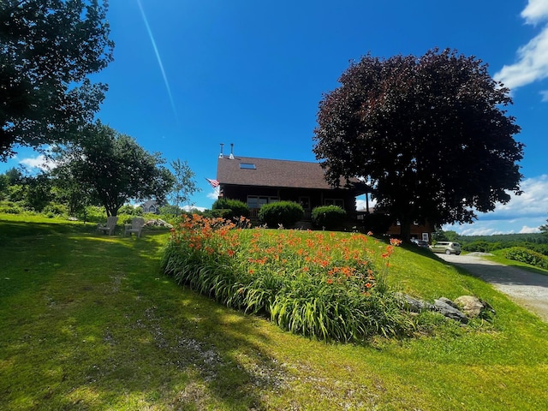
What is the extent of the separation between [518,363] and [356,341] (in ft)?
7.54

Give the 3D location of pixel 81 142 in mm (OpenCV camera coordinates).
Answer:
(-10415, -3410, 14859)

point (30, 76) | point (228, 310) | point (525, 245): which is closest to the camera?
point (228, 310)

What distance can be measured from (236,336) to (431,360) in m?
2.75

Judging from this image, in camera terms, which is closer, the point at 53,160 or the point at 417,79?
the point at 417,79

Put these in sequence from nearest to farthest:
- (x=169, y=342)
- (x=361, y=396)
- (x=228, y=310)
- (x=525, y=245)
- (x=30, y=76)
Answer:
1. (x=361, y=396)
2. (x=169, y=342)
3. (x=228, y=310)
4. (x=30, y=76)
5. (x=525, y=245)

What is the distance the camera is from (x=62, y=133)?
13.3 meters

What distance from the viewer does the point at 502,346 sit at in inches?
176

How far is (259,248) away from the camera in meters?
6.23

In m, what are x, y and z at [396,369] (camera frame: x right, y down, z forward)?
(1.52, 2.05, 3.43)

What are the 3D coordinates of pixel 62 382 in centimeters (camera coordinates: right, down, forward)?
(-197, 165, 255)

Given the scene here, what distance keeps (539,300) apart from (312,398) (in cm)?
954

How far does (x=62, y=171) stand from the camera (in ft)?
66.3

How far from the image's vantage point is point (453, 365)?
3725mm

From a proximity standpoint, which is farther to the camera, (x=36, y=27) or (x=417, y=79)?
(x=417, y=79)

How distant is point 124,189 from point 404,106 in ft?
66.2

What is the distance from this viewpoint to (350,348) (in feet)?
12.9

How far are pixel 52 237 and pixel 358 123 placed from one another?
616 inches

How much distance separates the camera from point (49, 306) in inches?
161

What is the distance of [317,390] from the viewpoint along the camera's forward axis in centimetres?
284

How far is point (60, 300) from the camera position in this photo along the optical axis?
429cm

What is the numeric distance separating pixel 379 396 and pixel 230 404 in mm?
1527

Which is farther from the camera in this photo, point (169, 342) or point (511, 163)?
point (511, 163)
